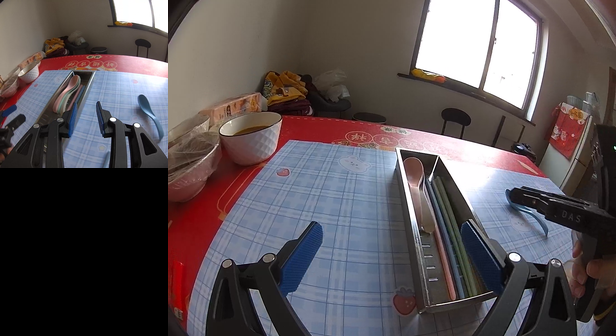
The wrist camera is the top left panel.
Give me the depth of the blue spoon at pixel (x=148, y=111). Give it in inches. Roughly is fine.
The blue spoon at pixel (x=148, y=111) sits about 6 inches away.
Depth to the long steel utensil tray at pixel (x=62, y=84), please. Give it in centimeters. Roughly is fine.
I'd say 25 centimeters.
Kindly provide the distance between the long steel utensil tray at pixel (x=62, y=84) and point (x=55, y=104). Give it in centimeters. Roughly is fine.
Best guess: 7 centimeters.
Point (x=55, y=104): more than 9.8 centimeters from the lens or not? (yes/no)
yes
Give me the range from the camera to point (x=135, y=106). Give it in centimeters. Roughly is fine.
Roughly 19 centimeters from the viewpoint.
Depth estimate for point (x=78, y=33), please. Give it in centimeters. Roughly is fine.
Point (x=78, y=33) sits about 89 centimeters away.
